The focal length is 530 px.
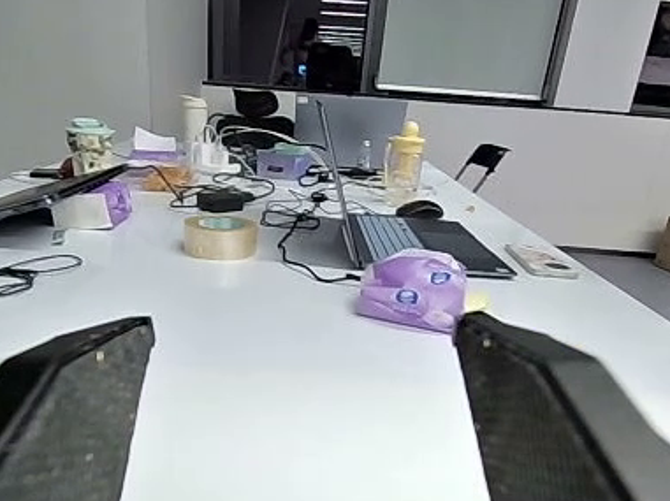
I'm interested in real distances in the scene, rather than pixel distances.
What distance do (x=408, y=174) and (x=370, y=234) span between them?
1.004ft

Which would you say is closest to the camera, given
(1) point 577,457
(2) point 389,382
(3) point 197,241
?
(1) point 577,457

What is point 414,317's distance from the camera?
0.593 m

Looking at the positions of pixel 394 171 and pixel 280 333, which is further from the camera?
pixel 394 171

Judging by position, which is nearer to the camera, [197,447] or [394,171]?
[197,447]

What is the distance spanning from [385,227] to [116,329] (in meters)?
0.898

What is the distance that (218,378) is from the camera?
460 millimetres

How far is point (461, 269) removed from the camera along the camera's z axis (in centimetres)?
60.2

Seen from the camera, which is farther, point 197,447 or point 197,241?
point 197,241

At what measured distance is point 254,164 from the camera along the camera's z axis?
146.5cm

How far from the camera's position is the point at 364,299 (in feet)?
2.028

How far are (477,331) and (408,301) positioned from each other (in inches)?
19.81

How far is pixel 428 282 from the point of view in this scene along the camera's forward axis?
58.8 centimetres

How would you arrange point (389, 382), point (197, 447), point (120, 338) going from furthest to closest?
point (389, 382) > point (197, 447) > point (120, 338)

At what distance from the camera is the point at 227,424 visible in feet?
1.296

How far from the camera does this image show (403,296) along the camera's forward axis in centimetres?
59.2

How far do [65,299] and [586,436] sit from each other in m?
0.629

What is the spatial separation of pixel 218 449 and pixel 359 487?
0.339 feet

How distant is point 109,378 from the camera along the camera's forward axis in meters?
0.080

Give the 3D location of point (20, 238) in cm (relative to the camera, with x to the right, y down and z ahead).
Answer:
(-46.7, -1.7, 78.4)

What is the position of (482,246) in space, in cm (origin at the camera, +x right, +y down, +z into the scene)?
(24.8, -0.4, 91.0)

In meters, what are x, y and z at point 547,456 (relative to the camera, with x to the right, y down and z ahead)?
(0.027, 0.026, 0.066)
